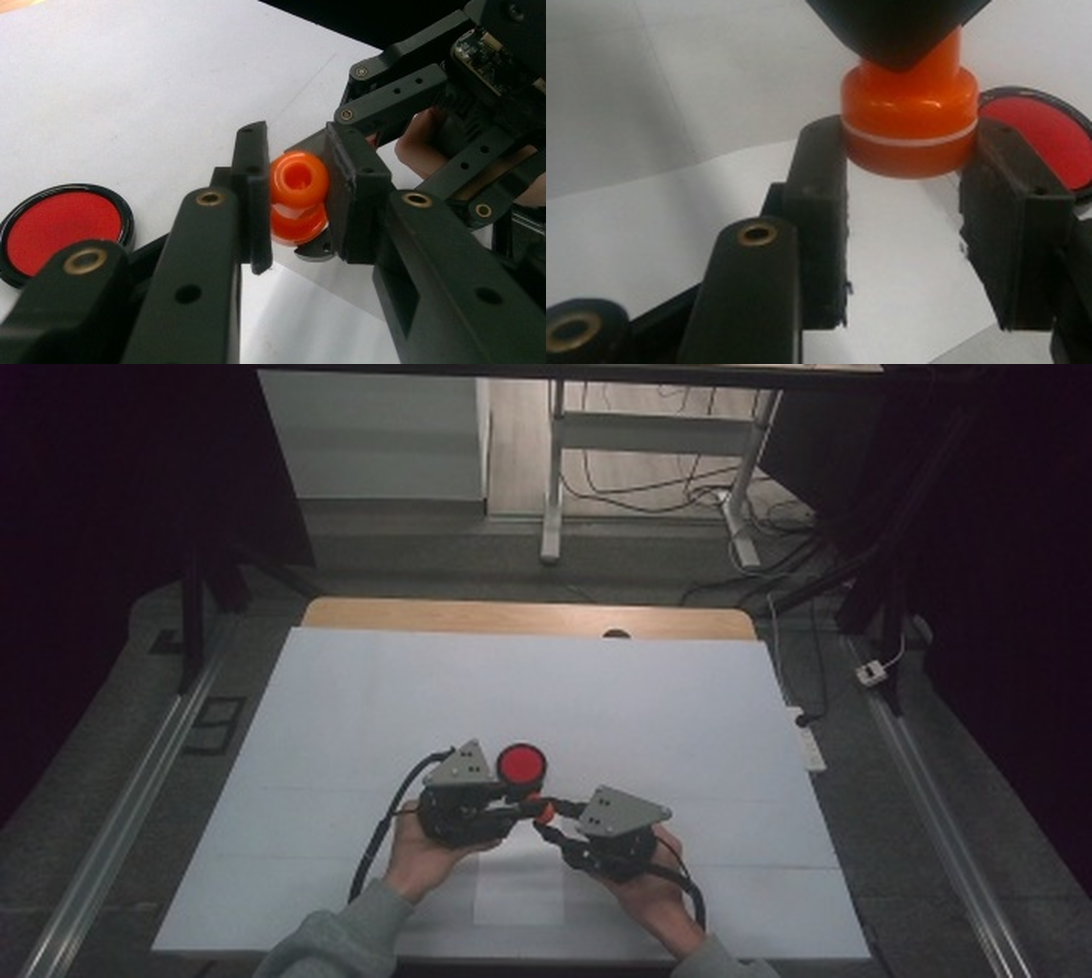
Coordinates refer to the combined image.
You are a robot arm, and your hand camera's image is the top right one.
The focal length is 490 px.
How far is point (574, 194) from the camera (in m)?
0.17
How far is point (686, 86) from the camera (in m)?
0.22
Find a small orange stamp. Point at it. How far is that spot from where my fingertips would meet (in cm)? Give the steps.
Where the fingertips would meet: pixel (900, 158), depth ≈ 11.2 cm
Small orange stamp: pixel (909, 108), depth ≈ 7.7 cm
Ahead = object depth - fingertip depth = 7.7 - 11.2 = -3.5 cm
Right of the fingertips ≈ -0.1 cm
Down from the fingertips ≈ -1.0 cm
Distance = √(ahead² + right² + down²) = √((-3.5)² + (-0.1)² + (-1.0)²) = 3.6 cm
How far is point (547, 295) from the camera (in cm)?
14.9
